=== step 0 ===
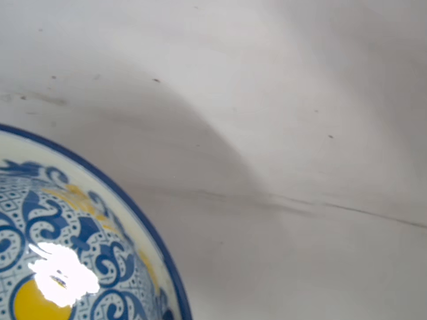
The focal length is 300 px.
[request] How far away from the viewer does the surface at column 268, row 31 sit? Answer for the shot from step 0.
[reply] As far as I can tell, the surface at column 268, row 31 is 13.2 centimeters from the camera.
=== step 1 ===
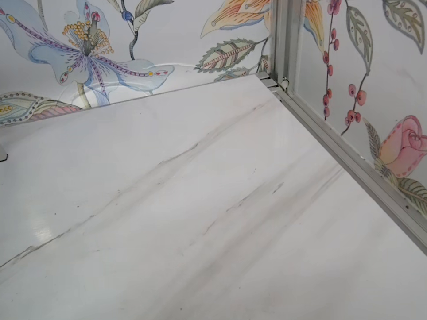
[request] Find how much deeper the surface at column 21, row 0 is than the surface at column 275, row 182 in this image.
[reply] From the camera, the surface at column 21, row 0 is more distant than the surface at column 275, row 182 by 11.3 centimeters.
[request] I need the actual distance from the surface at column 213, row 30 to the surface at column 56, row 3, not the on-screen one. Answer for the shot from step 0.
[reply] Measured point to point, the surface at column 213, row 30 and the surface at column 56, row 3 are 6.4 centimeters apart.
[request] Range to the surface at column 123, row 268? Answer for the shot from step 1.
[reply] The surface at column 123, row 268 appears at a camera distance of 22.6 centimeters.
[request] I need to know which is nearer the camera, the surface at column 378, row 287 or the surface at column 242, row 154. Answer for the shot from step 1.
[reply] From the camera's viewpoint, the closer of the surface at column 378, row 287 and the surface at column 242, row 154 is the surface at column 378, row 287.
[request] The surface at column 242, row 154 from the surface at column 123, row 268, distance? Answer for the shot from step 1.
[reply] The distance of the surface at column 242, row 154 from the surface at column 123, row 268 is about 15.7 centimeters.
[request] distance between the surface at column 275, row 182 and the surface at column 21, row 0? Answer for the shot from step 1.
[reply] Between the surface at column 275, row 182 and the surface at column 21, row 0, the distance is 37.9 centimeters.
